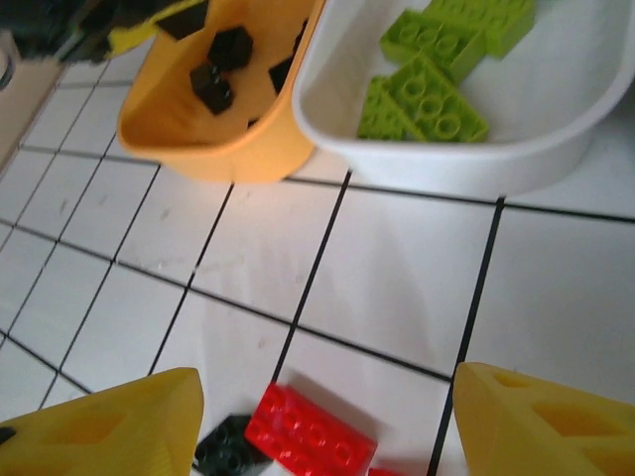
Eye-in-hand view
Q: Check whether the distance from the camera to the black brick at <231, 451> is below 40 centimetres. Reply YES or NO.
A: YES
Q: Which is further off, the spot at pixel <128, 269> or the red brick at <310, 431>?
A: the spot at pixel <128, 269>
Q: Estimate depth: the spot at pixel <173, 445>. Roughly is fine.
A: approx. 8 centimetres
